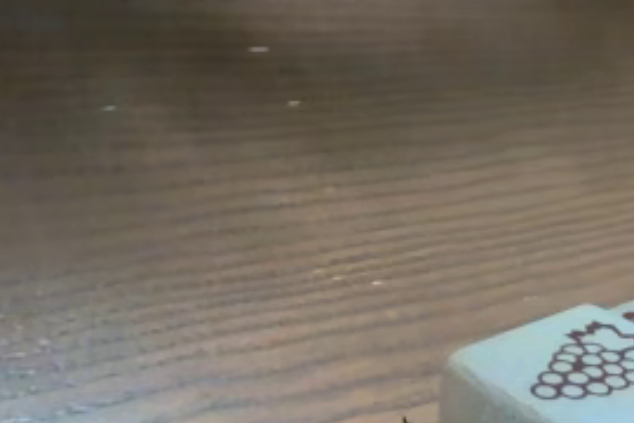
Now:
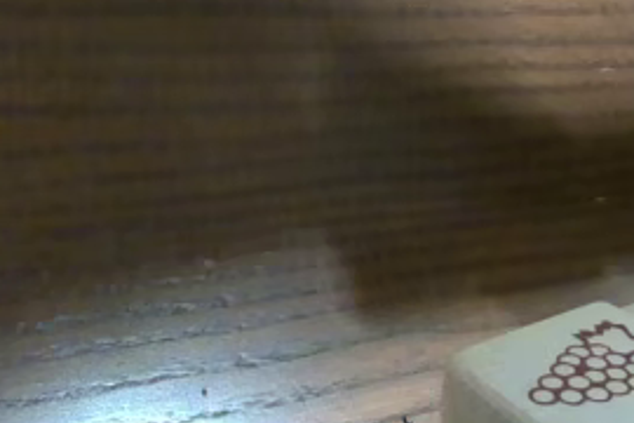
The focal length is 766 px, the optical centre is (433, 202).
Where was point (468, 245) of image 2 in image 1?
[237, 317]
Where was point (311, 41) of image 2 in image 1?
[108, 189]
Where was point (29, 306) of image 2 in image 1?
out of view
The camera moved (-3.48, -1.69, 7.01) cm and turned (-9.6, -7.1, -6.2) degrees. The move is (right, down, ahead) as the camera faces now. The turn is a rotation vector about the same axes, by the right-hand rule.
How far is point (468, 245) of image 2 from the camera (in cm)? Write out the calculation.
In image 1: (237, 317)
Lens distortion: small
Corrected for the turn = (237, 317) rotated by (9.6, 7.1, 6.2) degrees = (333, 171)
Shift in x = 333 - 468 = -135 px
Pixels from centre = 333 - 433 = -100 px
Depth = (focal length × move right - pixels from centre × move ahead) / shift = (766 × (-3.48) - (-100) × 7.01) / (-135) = (-2665.68 - (-701)) / (-135) = -1964.68 / (-135) = 14.6 cm
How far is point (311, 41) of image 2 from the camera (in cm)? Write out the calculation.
In image 1: (108, 189)
Lens distortion: small
Corrected for the turn = (108, 189) rotated by (9.6, 7.1, 6.2) degrees = (220, 33)
Shift in x = 220 - 311 = -91 px
Pixels from centre = 220 - 433 = -213 px
Depth = (focal length × move right - pixels from centre × move ahead) / shift = (766 × (-3.48) - (-213) × 7.01) / (-91) = (-2665.68 - (-1493.13)) / (-91) = -1172.55 / (-91) = 12.9 cm
